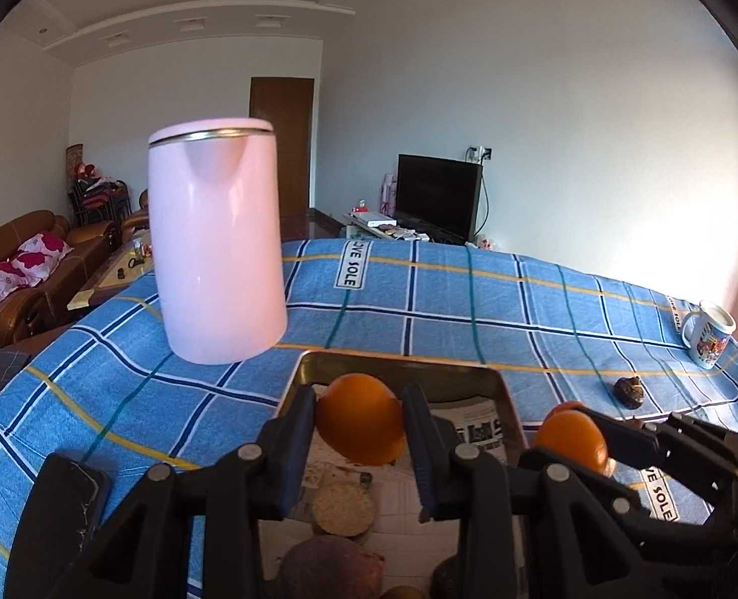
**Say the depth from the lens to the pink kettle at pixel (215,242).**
About 22.4 centimeters from the camera.

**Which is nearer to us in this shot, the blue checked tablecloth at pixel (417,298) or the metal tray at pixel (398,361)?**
The closer one is the metal tray.

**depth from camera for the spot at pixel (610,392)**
Roughly 25.2 centimeters.

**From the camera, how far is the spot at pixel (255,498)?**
It's about 6.0 centimeters away.

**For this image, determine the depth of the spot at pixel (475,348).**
It's roughly 31.5 centimeters from the lens.

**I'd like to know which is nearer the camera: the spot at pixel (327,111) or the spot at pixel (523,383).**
The spot at pixel (523,383), it seems.

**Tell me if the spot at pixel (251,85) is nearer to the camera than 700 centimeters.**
yes

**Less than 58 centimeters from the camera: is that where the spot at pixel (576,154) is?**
no

